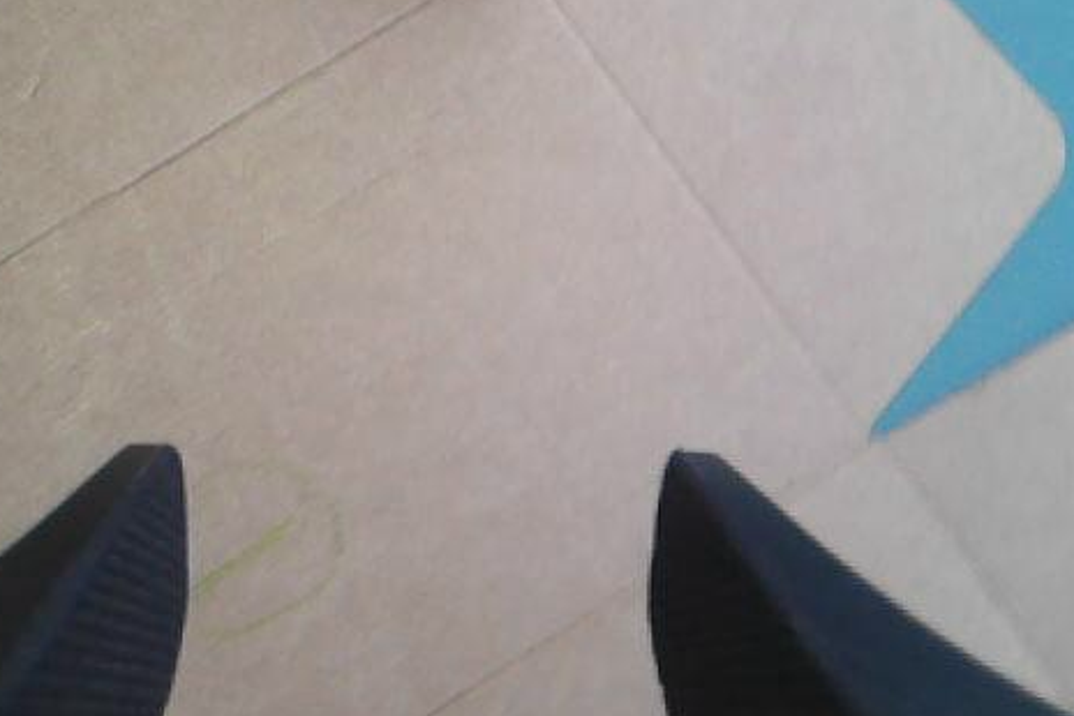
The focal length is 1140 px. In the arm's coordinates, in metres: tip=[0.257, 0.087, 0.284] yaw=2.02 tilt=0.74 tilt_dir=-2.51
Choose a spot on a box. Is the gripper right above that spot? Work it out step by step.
Box: pixel (366, 190)
Spot straight below the gripper: (527, 614)
Offset right in the picture ≈ -0.047 m
Offset up in the picture ≈ 0.126 m
Picture right, in the arm's axes = (cos(yaw), sin(yaw)) = (cos(2.02), sin(2.02)) = (-0.434, 0.901)
Picture up, in the arm's axes = (-sin(yaw), cos(yaw)) = (-0.901, -0.434)
Move = offset right × picture right + offset up × picture up = -0.047 × (-0.434, 0.901) + 0.126 × (-0.901, -0.434) = (-0.093, -0.097) m
New position = tip + move = (0.257, 0.087) + (-0.093, -0.097) = (0.164, -0.010) m
Length of the move = √((-0.093)² + (-0.097)²) = 0.134 m
Lined up (within 0.02 m)? 0.134 ≥ 0.02, so no
